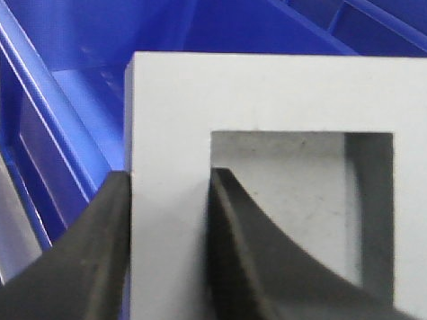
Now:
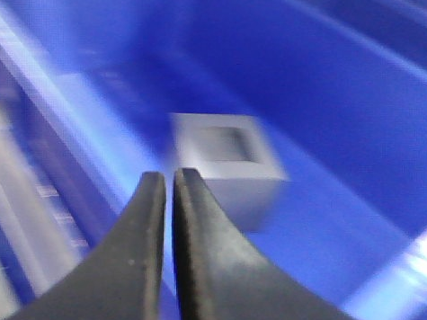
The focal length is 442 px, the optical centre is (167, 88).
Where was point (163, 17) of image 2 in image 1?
[165, 22]
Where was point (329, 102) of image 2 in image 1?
hidden
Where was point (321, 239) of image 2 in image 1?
hidden
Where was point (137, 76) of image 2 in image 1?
hidden
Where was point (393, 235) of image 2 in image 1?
hidden
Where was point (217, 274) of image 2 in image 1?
on the gripper
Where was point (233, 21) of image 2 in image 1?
[235, 32]
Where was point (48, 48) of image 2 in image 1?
[45, 42]
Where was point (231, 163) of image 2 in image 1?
hidden
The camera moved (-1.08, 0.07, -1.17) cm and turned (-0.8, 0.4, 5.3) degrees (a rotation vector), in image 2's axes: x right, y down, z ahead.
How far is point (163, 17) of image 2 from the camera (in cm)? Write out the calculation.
In image 1: (165, 22)
Lens distortion: small
Corrected for the turn = (165, 22) rotated by (0.8, -0.4, -5.3) degrees = (156, 16)
Disparity in x = 156 − 163 = -7 px, too small to triangulate
Estimated depth ≈ 67.0 cm
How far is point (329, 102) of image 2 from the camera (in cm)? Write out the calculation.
In image 1: hidden, so can't triangulate
Estimated depth ≈ 52.7 cm
